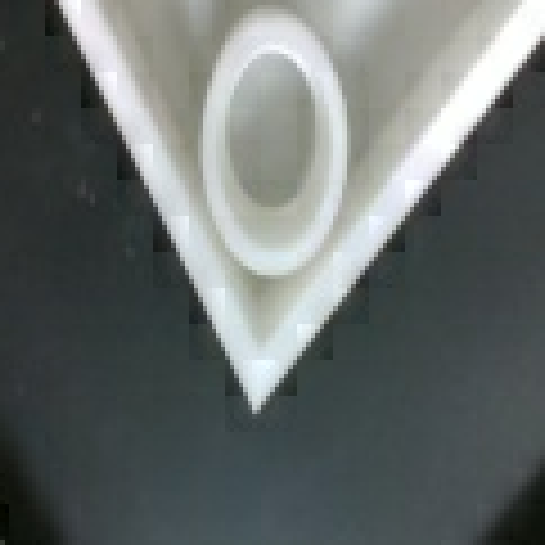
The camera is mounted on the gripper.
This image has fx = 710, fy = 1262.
In this picture, how far from the camera is the spot at pixel (15, 213) in cm? Answer in JSON.
=> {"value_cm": 18.4}
Between the spot at pixel (128, 236) and the spot at pixel (218, 150), which is further from where the shot was taken? Answer in JSON.
=> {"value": "spot at pixel (128, 236)"}
Determine the distance from the spot at pixel (128, 236) to the spot at pixel (326, 119). In cm, please. Answer in JSON.
=> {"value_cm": 5.8}
Compare the depth of the spot at pixel (326, 119) and the spot at pixel (6, 263); which is closer to the camera? Answer in JSON.
=> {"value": "spot at pixel (326, 119)"}
